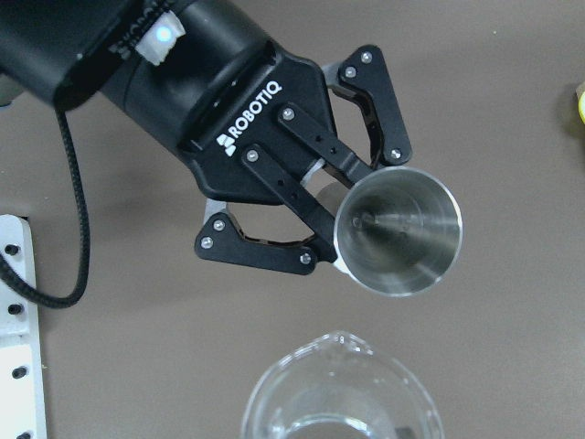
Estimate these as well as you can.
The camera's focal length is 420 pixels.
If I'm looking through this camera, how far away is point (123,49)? 0.147 m
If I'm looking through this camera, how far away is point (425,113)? 0.438 m
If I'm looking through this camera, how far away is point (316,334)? 0.405 m
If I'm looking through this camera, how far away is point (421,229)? 0.177 m
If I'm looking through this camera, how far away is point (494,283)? 0.400 m
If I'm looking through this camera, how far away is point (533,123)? 0.426 m
